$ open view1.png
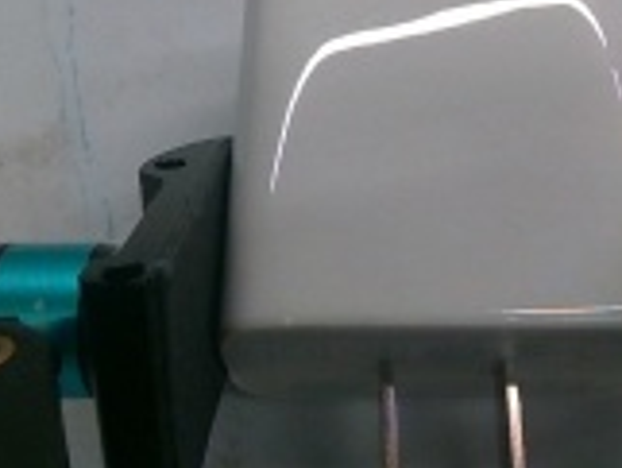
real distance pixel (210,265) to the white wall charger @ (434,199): 2 centimetres
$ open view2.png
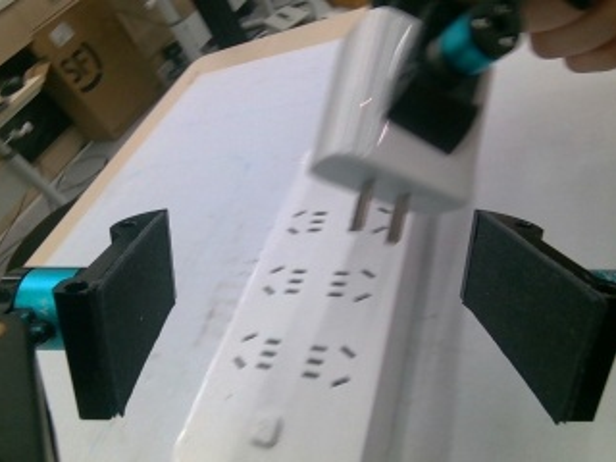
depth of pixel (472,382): 19 centimetres
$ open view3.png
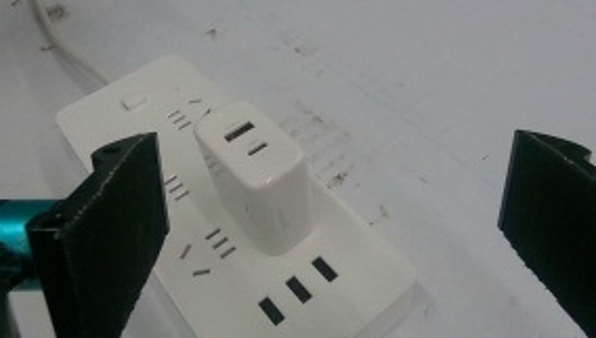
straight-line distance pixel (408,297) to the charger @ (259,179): 8 centimetres
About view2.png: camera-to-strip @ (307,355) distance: 19 centimetres
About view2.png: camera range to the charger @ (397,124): 13 centimetres
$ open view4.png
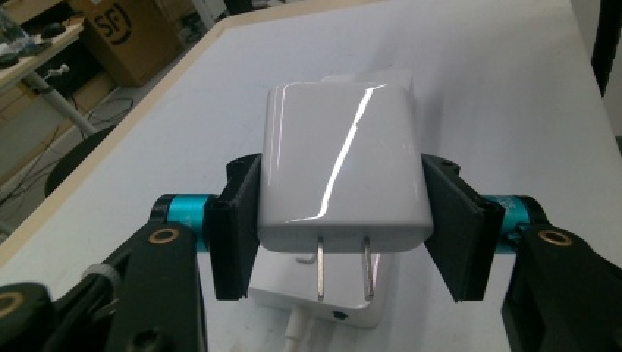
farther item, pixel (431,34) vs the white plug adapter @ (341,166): Pixel (431,34)
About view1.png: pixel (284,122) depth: 9 centimetres
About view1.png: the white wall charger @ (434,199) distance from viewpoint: 8 centimetres
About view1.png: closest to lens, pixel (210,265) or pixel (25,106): Pixel (210,265)
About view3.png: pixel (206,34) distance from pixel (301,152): 23 centimetres
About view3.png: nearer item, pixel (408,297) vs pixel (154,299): Pixel (408,297)
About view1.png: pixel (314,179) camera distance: 9 centimetres
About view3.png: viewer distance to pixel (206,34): 36 centimetres
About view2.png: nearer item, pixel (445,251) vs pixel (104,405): Pixel (104,405)
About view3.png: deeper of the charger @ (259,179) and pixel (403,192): Pixel (403,192)
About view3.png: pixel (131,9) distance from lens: 40 centimetres
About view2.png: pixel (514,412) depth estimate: 18 centimetres
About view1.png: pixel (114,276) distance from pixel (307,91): 3 centimetres
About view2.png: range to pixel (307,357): 19 centimetres
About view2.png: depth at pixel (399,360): 20 centimetres
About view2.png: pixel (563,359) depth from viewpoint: 8 centimetres
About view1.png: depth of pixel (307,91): 9 centimetres
